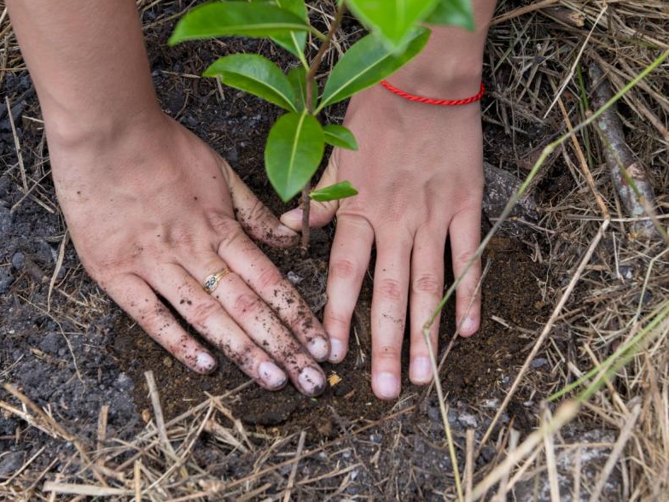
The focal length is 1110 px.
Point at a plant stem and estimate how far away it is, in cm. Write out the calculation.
Location: (311, 110)
Edge pixels: (305, 252), (340, 4)
Apparent span = sqrt((340 - 305)^2 + (252 - 4)^2) = 250 px
Actual span: about 12.4 cm
Depth = focal length * actual span / apparent span = 1110 * 12.4 / 250 = 55.1 cm
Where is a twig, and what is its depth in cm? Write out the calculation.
Location: (624, 162)
Edge pixels: (591, 65), (651, 237)
Apparent span = sqrt((651 - 591)^2 + (237 - 65)^2) = 182 px
Actual span: about 11.4 cm
Depth = focal length * actual span / apparent span = 1110 * 11.4 / 182 = 69.5 cm
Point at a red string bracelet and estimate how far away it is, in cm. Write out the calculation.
Location: (432, 99)
Edge pixels: (381, 85), (479, 99)
Apparent span = sqrt((479 - 381)^2 + (99 - 85)^2) = 99 px
Actual span: about 6.2 cm
Depth = focal length * actual span / apparent span = 1110 * 6.2 / 99 = 69.5 cm
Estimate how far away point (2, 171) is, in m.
0.745
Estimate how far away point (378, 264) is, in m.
0.685
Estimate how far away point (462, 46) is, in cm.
67.8
